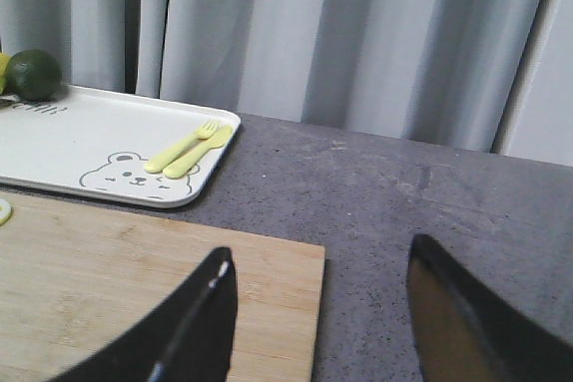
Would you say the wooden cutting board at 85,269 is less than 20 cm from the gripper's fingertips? No
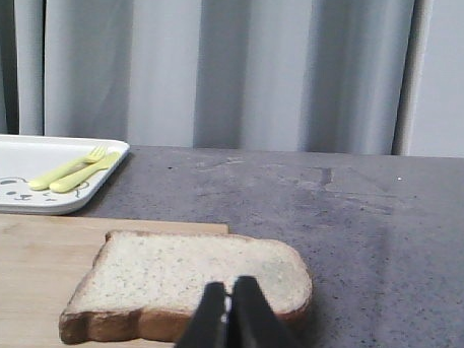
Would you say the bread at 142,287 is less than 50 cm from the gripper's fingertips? Yes
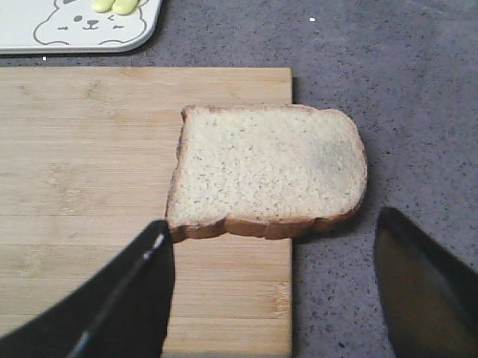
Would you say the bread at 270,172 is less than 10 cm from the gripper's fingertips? No
